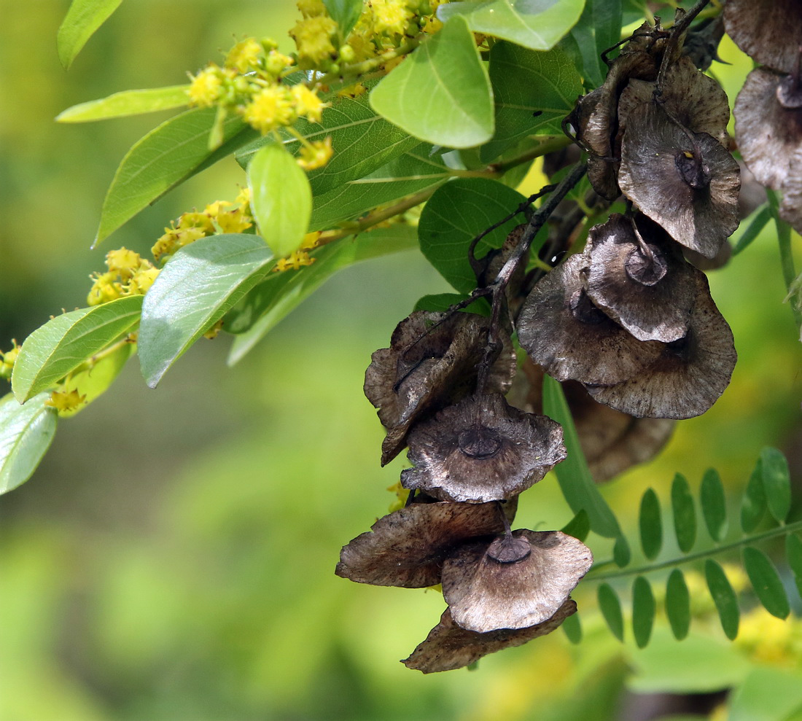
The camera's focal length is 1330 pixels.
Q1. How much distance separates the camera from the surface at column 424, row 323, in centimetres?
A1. About 17.6 cm.

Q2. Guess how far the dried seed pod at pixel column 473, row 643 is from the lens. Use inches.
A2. About 6.7 in.

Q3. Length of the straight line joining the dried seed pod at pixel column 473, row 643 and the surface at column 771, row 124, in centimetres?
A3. About 7.4 cm.

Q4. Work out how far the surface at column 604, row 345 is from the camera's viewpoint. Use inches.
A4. About 6.6 in.

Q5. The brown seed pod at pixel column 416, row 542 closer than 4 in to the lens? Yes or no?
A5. No.

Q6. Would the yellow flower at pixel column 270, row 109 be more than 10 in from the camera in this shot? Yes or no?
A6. No.

